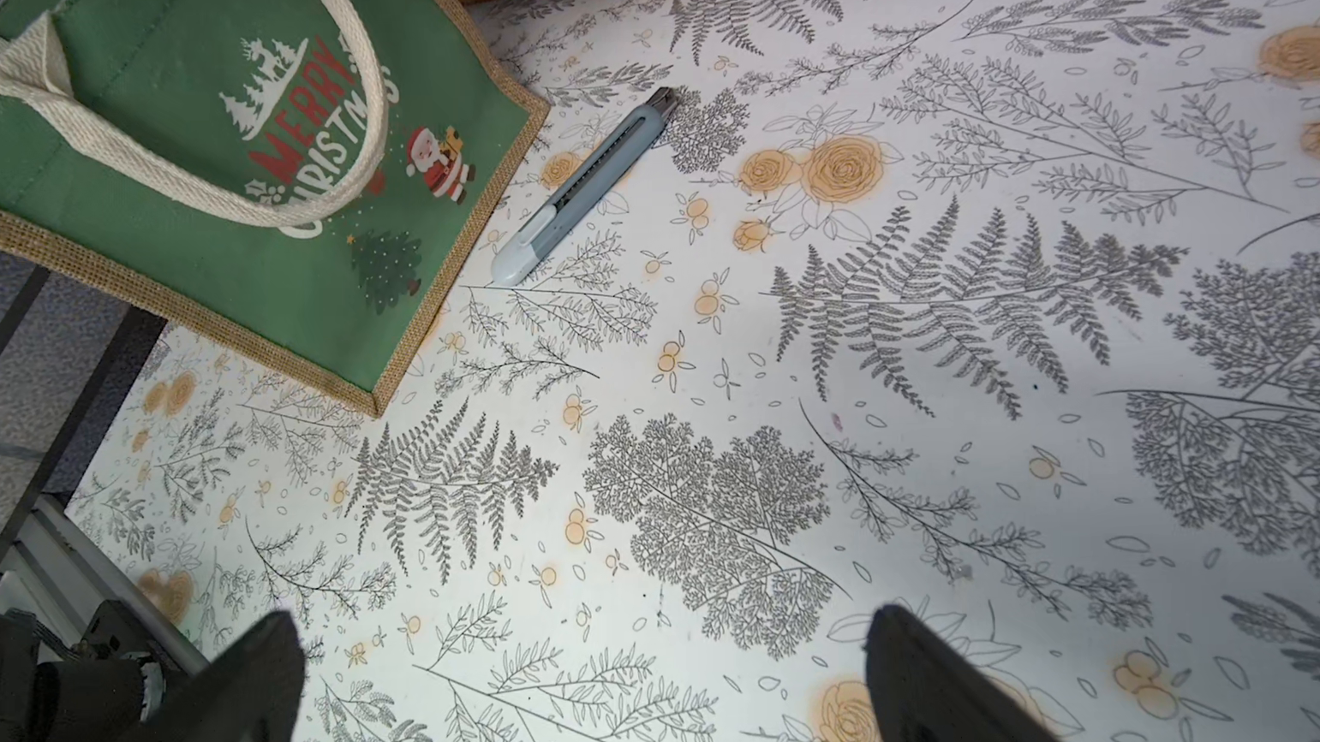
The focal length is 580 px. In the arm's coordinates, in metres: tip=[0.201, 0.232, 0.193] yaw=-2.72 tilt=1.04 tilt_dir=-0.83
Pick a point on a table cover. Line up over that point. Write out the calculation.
Table cover: at (955, 342)
Where the gripper would land: (786, 651)
Offset right in the image ~ 0.089 m
Offset up in the image ~ 0.111 m
Image right, in the arm's axes = (cos(yaw), sin(yaw)) = (cos(-2.72), sin(-2.72)) = (-0.912, -0.409)
Image up, in the arm's axes = (-sin(yaw), cos(yaw)) = (0.409, -0.912)
Move = offset right * image right + offset up * image up = 0.089 * (-0.912, -0.409) + 0.111 * (0.409, -0.912) = (-0.036, -0.138) m
Goal = tip + move = (0.201, 0.232) + (-0.036, -0.138) = (0.165, 0.094) m
Distance to move = sqrt((-0.036)**2 + (-0.138)**2) = 0.143 m
Already lined up (within 0.02 m)? 0.143 >= 0.02, so no
